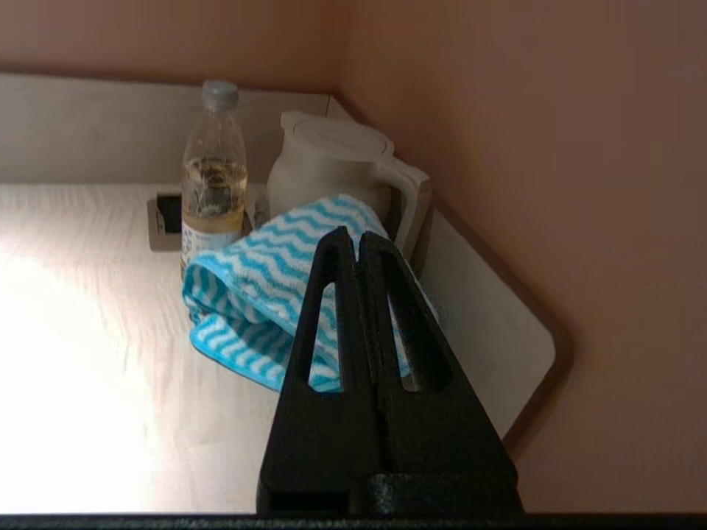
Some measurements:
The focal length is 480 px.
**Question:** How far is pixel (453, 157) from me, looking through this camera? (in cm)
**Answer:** 48.1 cm

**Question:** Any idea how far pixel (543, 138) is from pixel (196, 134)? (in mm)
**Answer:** 303 mm

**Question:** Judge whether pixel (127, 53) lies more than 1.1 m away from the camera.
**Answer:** No

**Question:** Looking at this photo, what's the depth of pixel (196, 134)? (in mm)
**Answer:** 440 mm

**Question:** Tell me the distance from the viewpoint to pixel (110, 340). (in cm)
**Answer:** 45.7 cm

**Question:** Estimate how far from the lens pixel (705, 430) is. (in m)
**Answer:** 0.291 m

